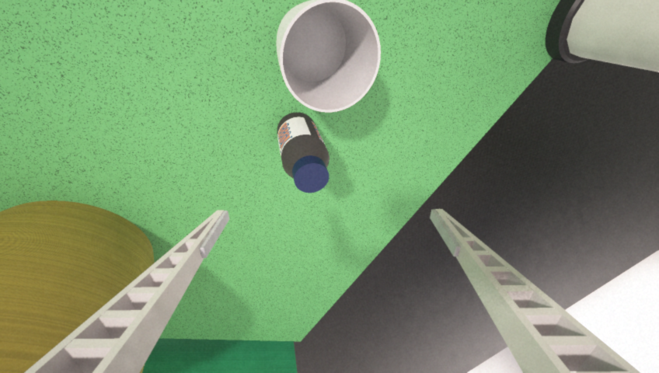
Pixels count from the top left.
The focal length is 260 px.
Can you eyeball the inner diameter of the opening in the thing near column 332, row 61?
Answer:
69mm
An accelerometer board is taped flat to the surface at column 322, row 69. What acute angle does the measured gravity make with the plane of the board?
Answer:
90 degrees
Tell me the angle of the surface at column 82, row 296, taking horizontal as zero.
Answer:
84 degrees
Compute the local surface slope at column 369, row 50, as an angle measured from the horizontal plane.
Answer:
89 degrees
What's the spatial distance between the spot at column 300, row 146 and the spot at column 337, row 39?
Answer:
109mm
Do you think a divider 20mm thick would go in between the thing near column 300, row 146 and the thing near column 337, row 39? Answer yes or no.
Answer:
yes
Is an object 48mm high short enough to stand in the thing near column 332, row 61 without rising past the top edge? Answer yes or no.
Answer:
yes
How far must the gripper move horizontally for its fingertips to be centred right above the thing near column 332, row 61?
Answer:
55mm
